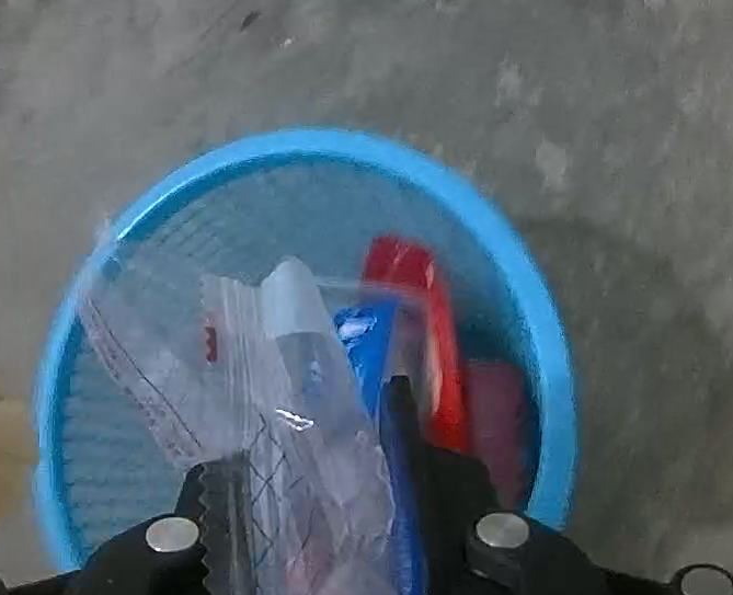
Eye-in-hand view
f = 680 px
Q: How far into the scene is the spot at pixel (30, 107), counting from the camera?
A. 73 centimetres
B. 28 centimetres
C. 117 centimetres
D. 45 centimetres
A: A
Q: Depth-wise, which is further back, the spot at pixel (346, 6) or the spot at pixel (554, 24)?
A. the spot at pixel (554, 24)
B. the spot at pixel (346, 6)
A: B
Q: Work out how far the spot at pixel (79, 190) is from the spot at pixel (554, 24).
A. 30 centimetres
B. 49 centimetres
A: B
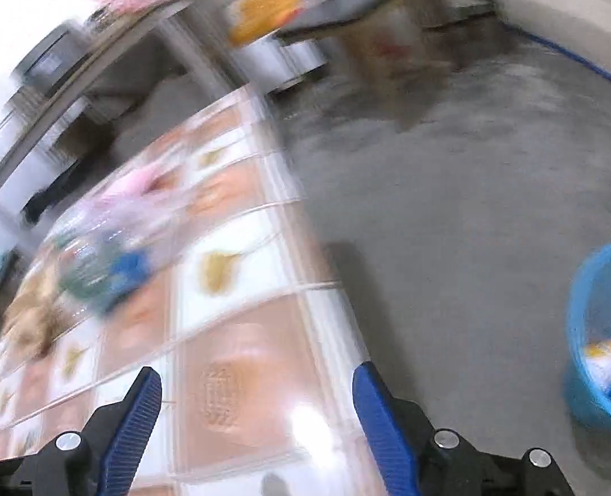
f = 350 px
Q: How far into the scene is the spot at pixel (499, 381), counting from the camera?
A. 108 centimetres
B. 51 centimetres
C. 24 centimetres
A: B
Q: Depth-wise, which is further back, the spot at pixel (129, 381) or the spot at pixel (444, 75)?
A. the spot at pixel (129, 381)
B. the spot at pixel (444, 75)
A: B
Q: Work out how far the spot at pixel (453, 445) is from the spot at pixel (499, 381).
A. 96 centimetres
B. 56 centimetres
A: B
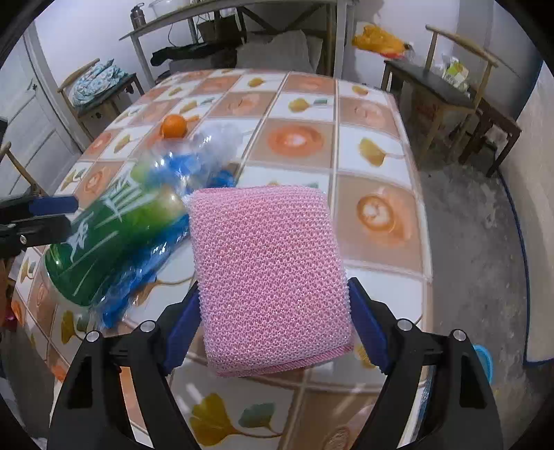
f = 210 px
Q: How far into the scene is the spot at pixel (260, 306), counting from the camera?
A. 10 centimetres
B. 2 centimetres
C. 5 centimetres
D. 3 centimetres
A: A
Q: Depth-wise, which is further back, the spot at pixel (286, 371) or the spot at pixel (136, 86)?
A. the spot at pixel (136, 86)
B. the spot at pixel (286, 371)
A: A
Q: Work out how far the spot at pixel (143, 90) is from the spot at pixel (135, 260).
A. 154 centimetres
B. 241 centimetres
A: A
